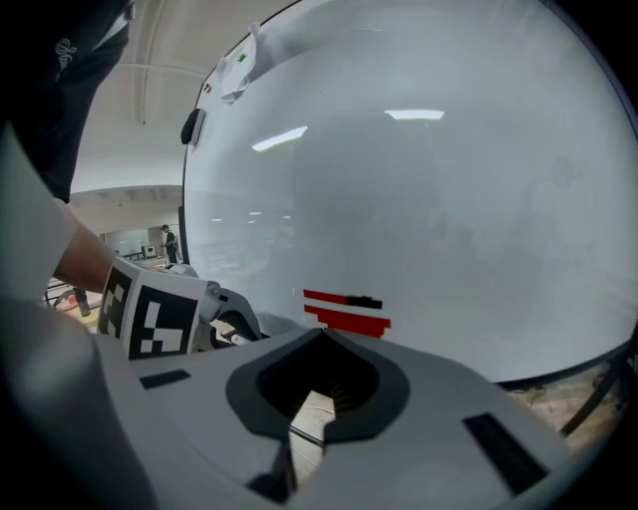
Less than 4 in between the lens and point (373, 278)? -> no
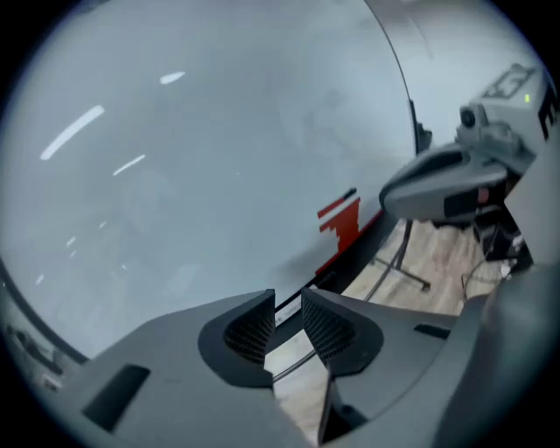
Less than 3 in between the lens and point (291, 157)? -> no
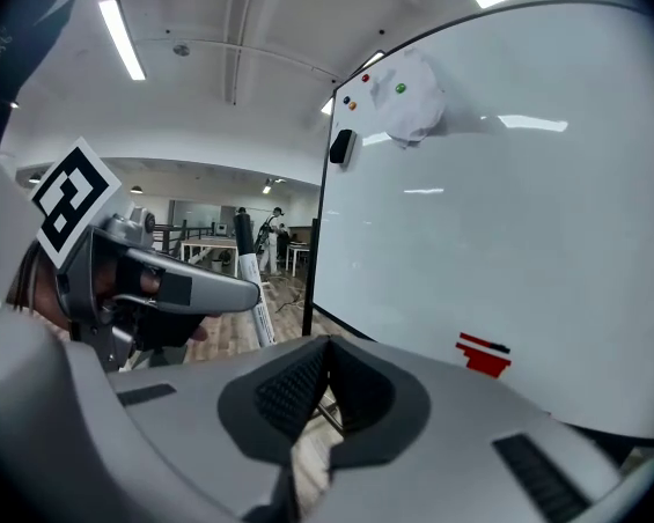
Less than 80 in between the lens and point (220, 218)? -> no
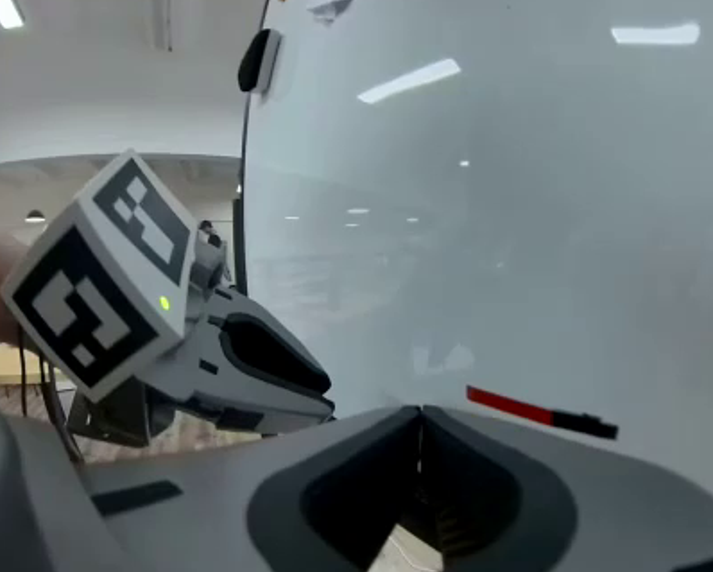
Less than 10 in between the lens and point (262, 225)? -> no
